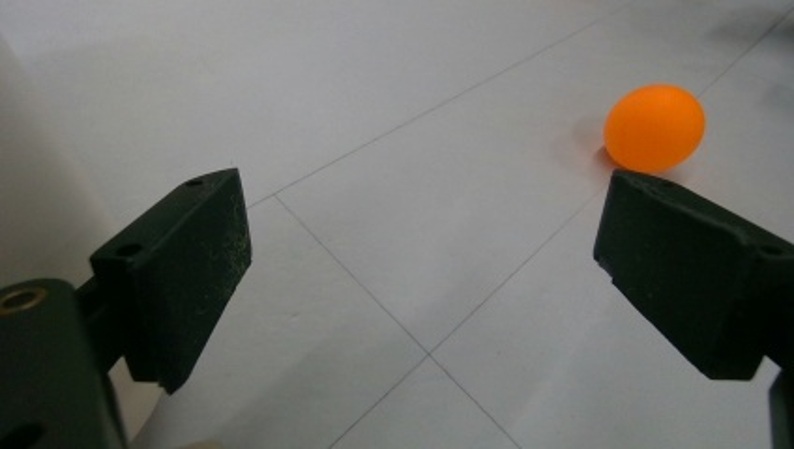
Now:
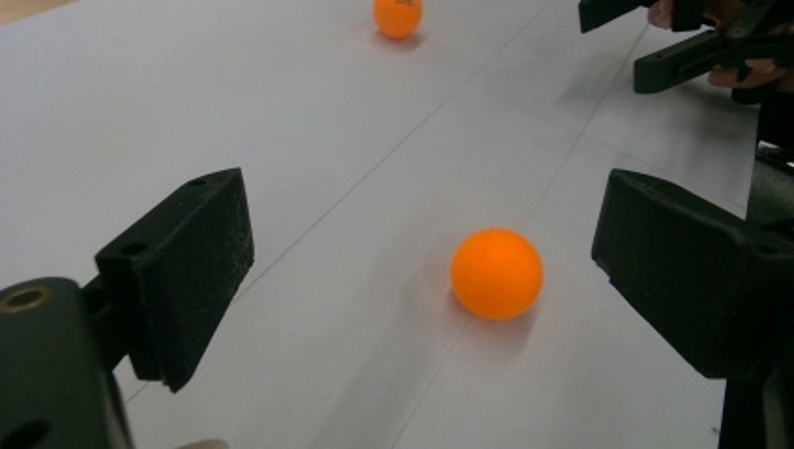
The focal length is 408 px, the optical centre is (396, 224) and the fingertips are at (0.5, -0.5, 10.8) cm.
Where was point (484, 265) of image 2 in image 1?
[644, 114]
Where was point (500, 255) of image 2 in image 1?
[662, 103]
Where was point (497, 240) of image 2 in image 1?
[659, 91]
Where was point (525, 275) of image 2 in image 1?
[686, 124]
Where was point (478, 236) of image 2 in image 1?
[639, 91]
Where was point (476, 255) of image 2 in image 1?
[636, 105]
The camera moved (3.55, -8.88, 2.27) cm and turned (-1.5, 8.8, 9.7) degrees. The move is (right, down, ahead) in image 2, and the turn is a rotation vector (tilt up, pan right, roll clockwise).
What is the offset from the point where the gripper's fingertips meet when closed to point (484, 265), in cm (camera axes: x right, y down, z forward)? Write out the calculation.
Match in image 1: (644, 114)
Lens distortion: small
With the camera's turn undone = (644, 114) rotated by (1.5, -8.8, -9.7) degrees = (546, 78)
Shift in y = 78 − 265 = -187 px
Pixels from centre = 78 − 224 = -146 px
Depth = (focal length × move down − pixels from centre × move ahead) ÷ shift = (408 × (-8.88) − (-146) × 2.27) ÷ (-187) = (-3623.04 − (-331.42)) ÷ (-187) = -3291.62 ÷ (-187) = 17.6 cm
Right of the camera = (x − centre x) × depth ÷ focal length = (484 − 396) × 17.6 ÷ 408 = 3.8 cm
Down from the camera = (y − centre y) × depth ÷ focal length = (265 − 224) × 17.6 ÷ 408 = 1.8 cm
From the fingertips = (right, down, depth) − fingertips = (3.8, 1.8, 17.6) − (0.5, -0.5, 10.8) = (3.3, 2.3, 6.8) cm
Between the fingers? no
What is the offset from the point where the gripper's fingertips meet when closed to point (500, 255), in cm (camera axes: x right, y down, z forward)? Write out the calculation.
Match in image 1: (662, 103)
Lens distortion: small
With the camera's turn undone = (662, 103) rotated by (1.5, -8.8, -9.7) degrees = (560, 66)
Shift in y = 66 − 255 = -189 px
Pixels from centre = 66 − 224 = -158 px
Depth = (focal length × move down − pixels from centre × move ahead) ÷ shift = (408 × (-8.88) − (-158) × 2.27) ÷ (-189) = (-3623.04 − (-358.66)) ÷ (-189) = -3264.38 ÷ (-189) = 17.3 cm
Right of the camera = (x − centre x) × depth ÷ focal length = (500 − 396) × 17.3 ÷ 408 = 4.4 cm
Down from the camera = (y − centre y) × depth ÷ focal length = (255 − 224) × 17.3 ÷ 408 = 1.3 cm
From the fingertips = (right, down, depth) − fingertips = (4.4, 1.3, 17.3) − (0.5, -0.5, 10.8) = (3.9, 1.8, 6.5) cm
Between the fingers? no
